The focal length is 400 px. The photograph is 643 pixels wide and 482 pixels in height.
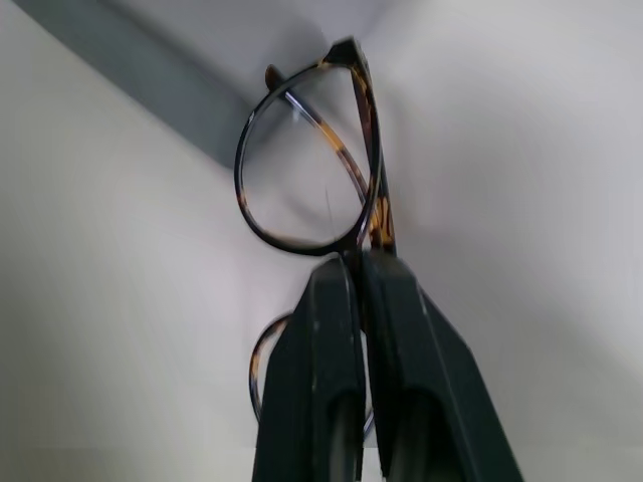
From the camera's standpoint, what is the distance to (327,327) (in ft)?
0.22

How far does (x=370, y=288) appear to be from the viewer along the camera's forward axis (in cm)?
7.6

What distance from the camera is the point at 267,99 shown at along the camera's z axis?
135mm

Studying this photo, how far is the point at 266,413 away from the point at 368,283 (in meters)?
0.03

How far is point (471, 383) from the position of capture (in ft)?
0.20

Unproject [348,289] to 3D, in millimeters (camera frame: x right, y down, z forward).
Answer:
(6, 9, 75)

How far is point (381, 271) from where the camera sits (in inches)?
3.06

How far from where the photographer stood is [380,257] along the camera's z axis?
0.09 metres

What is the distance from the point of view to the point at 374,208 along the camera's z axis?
0.11 meters

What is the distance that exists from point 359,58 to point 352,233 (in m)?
0.06

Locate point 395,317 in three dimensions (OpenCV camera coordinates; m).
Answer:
(0.013, 0.013, 0.066)

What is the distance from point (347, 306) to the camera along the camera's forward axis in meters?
0.07

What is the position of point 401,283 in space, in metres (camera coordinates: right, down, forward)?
(0.016, 0.008, 0.074)

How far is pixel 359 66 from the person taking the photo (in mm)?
122
